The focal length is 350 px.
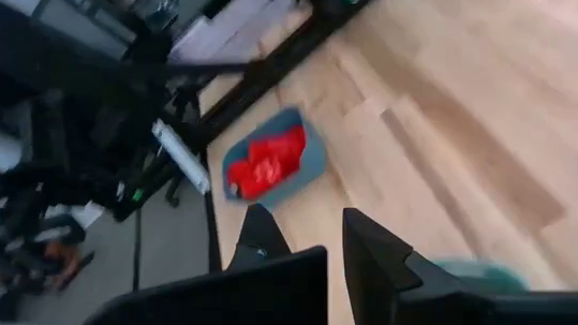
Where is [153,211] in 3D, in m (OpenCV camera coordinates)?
(-0.929, 0.342, 2.482)

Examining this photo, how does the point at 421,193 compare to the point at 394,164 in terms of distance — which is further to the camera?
the point at 394,164

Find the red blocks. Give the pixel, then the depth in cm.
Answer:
(268, 160), 49.9 cm

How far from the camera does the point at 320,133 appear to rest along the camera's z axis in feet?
1.719

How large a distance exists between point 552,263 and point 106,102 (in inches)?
25.28

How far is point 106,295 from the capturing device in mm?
2404

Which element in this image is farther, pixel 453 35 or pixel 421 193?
pixel 453 35

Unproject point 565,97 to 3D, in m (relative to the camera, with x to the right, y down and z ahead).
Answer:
(0.273, -0.065, 0.322)

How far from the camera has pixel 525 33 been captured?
37.7 cm

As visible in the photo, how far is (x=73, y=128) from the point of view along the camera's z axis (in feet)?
2.395

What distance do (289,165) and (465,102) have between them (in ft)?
0.773

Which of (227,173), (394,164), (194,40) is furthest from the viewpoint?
(194,40)

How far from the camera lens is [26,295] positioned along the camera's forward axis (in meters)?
3.260

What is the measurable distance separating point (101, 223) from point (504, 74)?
3211mm

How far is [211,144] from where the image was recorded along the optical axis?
0.717m

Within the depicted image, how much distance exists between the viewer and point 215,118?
71.6 cm

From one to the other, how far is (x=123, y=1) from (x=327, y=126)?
2.942 metres

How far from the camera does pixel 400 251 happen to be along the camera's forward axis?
80mm
